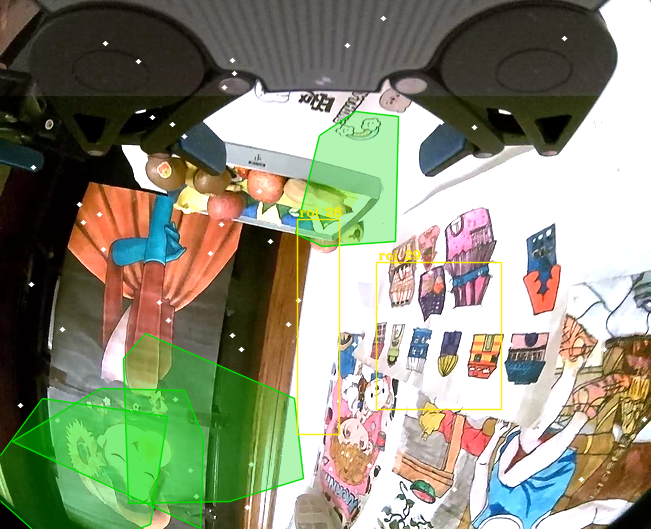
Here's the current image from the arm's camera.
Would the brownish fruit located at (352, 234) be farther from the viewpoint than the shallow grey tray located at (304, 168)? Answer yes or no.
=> Yes
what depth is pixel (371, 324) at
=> 510 mm
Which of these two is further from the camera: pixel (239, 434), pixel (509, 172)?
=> Pixel (239, 434)
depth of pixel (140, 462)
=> 660 mm
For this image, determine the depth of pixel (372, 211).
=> 600 mm
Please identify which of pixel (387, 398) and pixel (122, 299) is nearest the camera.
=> Pixel (387, 398)
